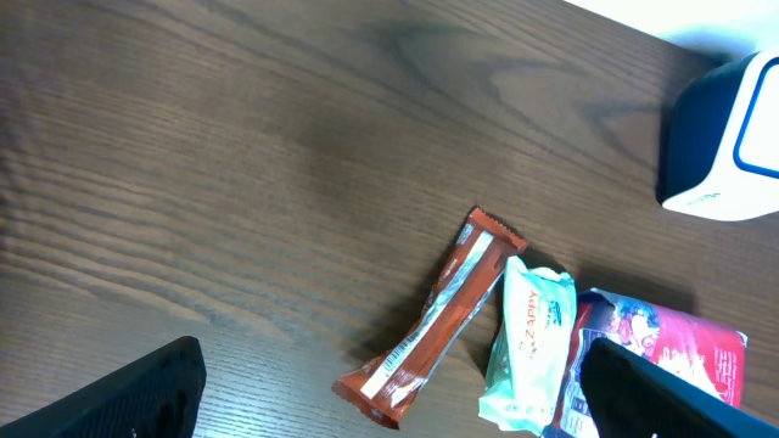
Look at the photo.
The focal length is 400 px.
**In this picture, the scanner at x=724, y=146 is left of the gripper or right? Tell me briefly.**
Confirmed: right.

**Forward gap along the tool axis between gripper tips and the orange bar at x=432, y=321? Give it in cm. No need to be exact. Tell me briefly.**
About 14 cm, forward only.

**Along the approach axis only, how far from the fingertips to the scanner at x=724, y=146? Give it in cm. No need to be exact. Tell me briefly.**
About 22 cm, forward only.

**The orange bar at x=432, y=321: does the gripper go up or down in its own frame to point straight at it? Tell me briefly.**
It's down.

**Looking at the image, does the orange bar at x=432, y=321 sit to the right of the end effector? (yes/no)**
Yes

